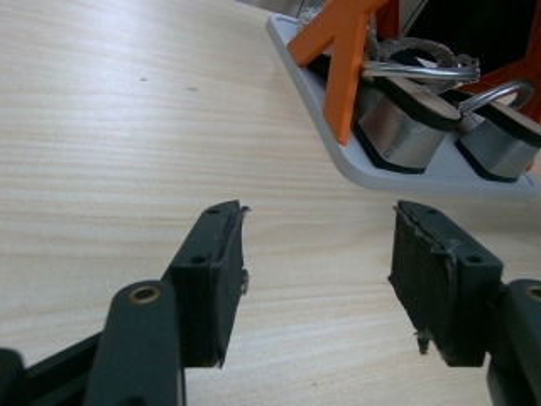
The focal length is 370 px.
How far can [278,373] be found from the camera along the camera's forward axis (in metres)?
0.15

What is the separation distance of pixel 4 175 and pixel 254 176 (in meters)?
0.12

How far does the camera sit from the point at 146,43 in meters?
0.29

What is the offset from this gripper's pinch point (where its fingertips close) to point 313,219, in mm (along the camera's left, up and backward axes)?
(-11, -2, -110)

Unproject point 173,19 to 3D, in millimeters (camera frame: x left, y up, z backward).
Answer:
(87, 166, -334)

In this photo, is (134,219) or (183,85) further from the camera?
(183,85)

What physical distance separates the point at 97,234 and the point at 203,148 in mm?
88

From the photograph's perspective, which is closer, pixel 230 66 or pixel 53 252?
pixel 53 252

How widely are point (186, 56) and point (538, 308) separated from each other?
0.30 metres

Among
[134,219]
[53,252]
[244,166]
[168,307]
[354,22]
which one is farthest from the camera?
[354,22]

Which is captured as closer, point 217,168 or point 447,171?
point 217,168

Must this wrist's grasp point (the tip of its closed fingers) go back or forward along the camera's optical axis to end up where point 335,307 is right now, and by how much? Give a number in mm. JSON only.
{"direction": "forward", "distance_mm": 73}

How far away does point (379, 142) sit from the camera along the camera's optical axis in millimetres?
266

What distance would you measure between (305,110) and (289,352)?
0.21 m

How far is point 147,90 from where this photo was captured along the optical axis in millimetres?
251

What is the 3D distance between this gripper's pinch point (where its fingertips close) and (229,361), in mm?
75

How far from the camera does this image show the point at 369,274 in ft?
0.68

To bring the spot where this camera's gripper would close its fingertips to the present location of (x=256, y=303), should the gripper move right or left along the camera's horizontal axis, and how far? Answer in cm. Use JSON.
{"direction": "left", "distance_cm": 2.2}

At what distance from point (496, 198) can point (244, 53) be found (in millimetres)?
269

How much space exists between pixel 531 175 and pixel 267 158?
337mm

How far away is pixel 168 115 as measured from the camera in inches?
9.46

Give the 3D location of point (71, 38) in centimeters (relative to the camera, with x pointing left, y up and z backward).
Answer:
(13.7, 11.4, -26.0)

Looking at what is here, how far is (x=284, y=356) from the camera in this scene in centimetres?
15.8

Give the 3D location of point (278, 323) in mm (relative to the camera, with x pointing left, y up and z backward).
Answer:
(-4, -55, -168)

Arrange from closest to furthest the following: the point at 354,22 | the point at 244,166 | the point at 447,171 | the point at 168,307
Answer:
1. the point at 168,307
2. the point at 244,166
3. the point at 354,22
4. the point at 447,171

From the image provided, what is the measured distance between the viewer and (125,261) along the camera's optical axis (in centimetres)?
16.3

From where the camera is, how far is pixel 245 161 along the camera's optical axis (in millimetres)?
237
